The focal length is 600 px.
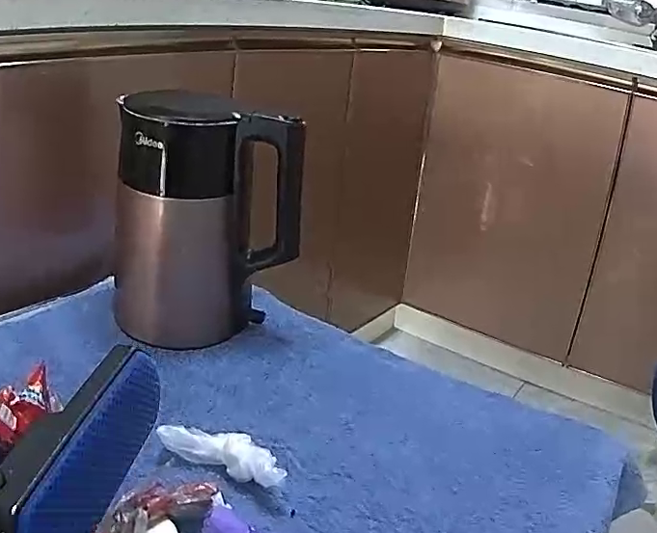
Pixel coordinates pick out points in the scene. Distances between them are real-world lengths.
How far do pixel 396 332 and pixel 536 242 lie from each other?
450 millimetres

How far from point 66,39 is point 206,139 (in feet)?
0.784

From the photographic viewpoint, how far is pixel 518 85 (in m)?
1.140

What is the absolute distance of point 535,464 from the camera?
0.467 metres

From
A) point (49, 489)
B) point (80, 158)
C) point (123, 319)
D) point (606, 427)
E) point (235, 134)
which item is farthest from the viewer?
point (606, 427)

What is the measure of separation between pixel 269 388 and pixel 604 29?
141.0 cm

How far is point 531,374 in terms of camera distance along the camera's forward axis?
1.323 meters

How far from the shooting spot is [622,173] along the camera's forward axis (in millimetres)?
1060

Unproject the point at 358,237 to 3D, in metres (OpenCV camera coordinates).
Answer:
(0.062, -0.060, 1.235)

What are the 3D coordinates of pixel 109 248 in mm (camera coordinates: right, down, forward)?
(-289, -17, 745)

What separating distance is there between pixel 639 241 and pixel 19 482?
1.205 meters

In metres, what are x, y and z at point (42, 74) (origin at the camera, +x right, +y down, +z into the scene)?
(-0.324, -0.199, 0.581)

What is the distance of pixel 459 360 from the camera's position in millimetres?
1411

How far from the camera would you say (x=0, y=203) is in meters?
0.598

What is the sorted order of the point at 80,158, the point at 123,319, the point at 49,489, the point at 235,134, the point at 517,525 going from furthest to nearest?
the point at 80,158 > the point at 123,319 > the point at 235,134 > the point at 517,525 > the point at 49,489

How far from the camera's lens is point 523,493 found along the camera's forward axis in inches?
17.25

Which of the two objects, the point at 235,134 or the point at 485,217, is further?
the point at 485,217

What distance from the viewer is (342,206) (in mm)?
1154

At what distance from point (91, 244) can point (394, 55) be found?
2.296 ft

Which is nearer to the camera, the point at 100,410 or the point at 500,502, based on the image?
the point at 100,410

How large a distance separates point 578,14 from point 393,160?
2.547 ft

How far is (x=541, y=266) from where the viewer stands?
122.8cm
